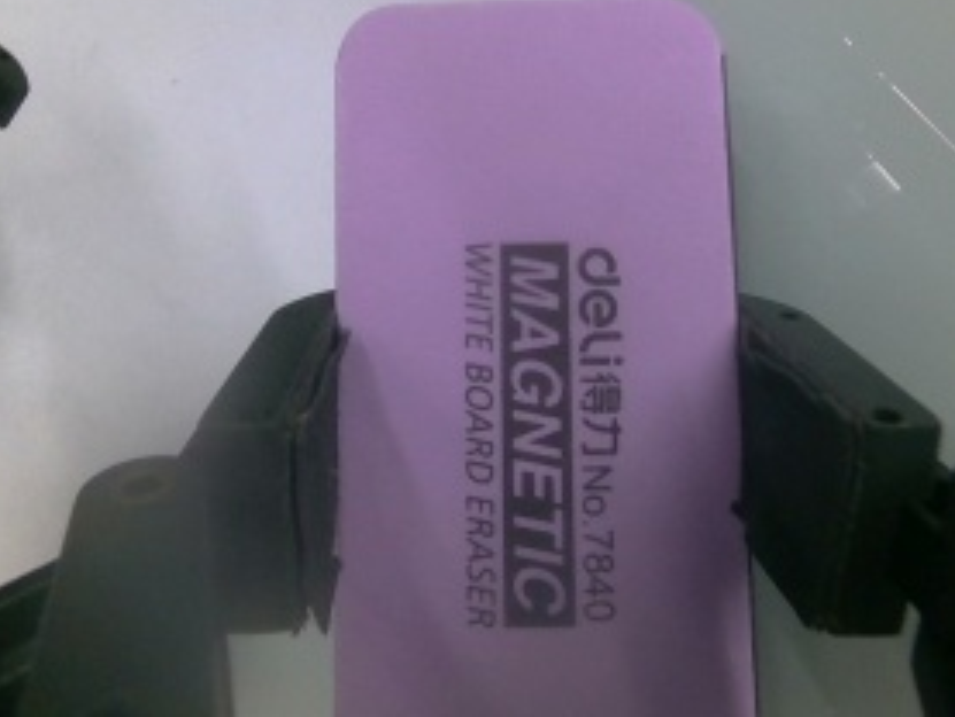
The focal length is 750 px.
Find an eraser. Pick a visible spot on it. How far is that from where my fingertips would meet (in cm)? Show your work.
Where the fingertips would meet: pixel (523, 346), depth: about 11.2 cm
Eraser: pixel (543, 601), depth: about 8.5 cm
Ahead = object depth - fingertip depth = 8.5 - 11.2 = -2.7 cm
Right of the fingertips: about 0.0 cm
Down from the fingertips: about 2.7 cm
Distance = sqrt(ahead^2 + right^2 + down^2) = sqrt((-2.7)^2 + 0.0^2 + 2.7^2) = 3.8 cm
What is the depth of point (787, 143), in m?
0.133
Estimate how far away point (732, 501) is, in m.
0.086
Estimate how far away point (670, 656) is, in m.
0.084
